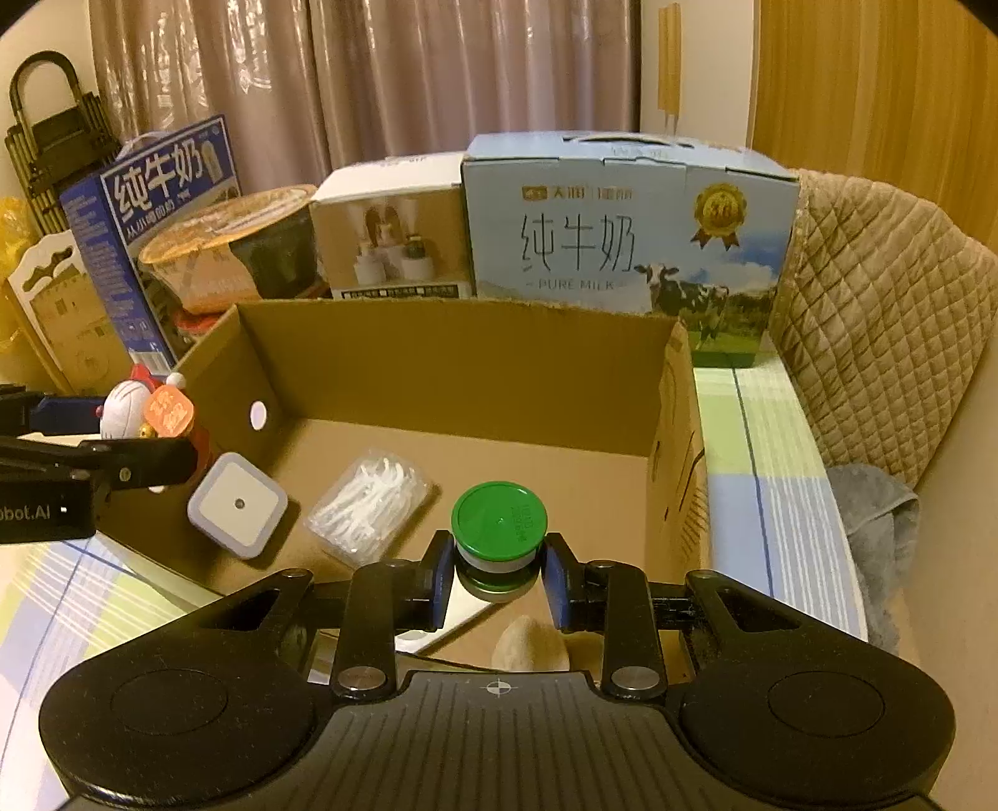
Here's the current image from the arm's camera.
Prompt: Starting at the middle of the photo, does the path to the grey cloth near [878, 508] head away from or towards the right border?
A: towards
B: away from
Response: A

Prompt: To centre the grey cloth near [878, 508] in the photo, should the grey cloth near [878, 508] be slid left or right, as seen from the camera?
A: right
B: left
Response: B

